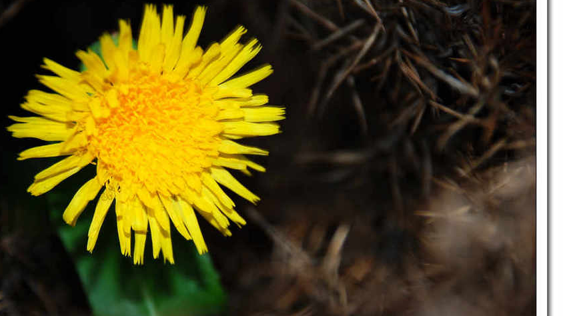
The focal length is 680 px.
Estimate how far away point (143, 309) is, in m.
0.12
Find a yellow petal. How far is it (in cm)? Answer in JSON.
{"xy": [99, 217], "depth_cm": 10.4}
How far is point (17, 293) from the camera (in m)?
0.13
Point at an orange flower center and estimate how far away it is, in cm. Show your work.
Pixel: (154, 131)
Opposite edges: (85, 129), (221, 131)
Size in the image = √((221 - 85)² + (131 - 129)²) = 136 px
Physical size ≈ 2.1 cm
Depth = focal length · physical size / size in the image = 680 · 2.1 / 136 = 10.5 cm
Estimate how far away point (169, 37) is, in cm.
10.1
